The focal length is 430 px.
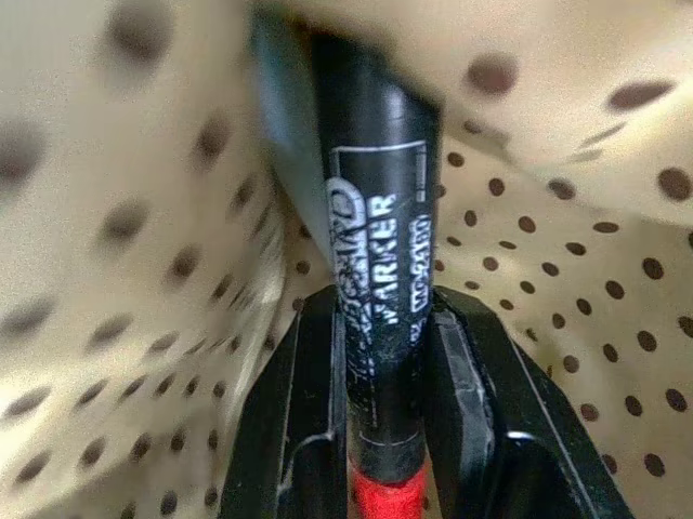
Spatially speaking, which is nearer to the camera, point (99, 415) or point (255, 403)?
point (255, 403)

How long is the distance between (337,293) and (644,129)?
56mm

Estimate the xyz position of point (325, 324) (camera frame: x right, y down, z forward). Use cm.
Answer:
(-0.3, 1.2, 7.5)

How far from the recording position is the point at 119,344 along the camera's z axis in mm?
80

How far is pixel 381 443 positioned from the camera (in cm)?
9.4

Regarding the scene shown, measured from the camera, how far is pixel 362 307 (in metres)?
0.074

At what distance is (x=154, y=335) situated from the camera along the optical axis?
0.086m

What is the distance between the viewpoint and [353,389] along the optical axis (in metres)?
0.085

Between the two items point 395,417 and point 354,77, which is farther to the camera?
point 395,417

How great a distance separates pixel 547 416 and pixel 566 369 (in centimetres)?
7.9

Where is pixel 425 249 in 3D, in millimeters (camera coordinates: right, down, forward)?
(14, -2, 70)

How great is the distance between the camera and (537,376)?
0.215 feet

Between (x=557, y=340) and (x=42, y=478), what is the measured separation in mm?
136

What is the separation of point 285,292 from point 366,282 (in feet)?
0.250

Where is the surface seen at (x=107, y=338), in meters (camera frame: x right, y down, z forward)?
(-0.042, 0.014, 0.076)

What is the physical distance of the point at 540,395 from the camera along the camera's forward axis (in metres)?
0.063

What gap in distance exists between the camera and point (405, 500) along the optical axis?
0.105 meters

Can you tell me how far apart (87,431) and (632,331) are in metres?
0.136

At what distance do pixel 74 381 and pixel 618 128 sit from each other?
0.333 ft

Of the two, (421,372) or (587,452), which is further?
(421,372)

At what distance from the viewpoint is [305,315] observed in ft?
0.252
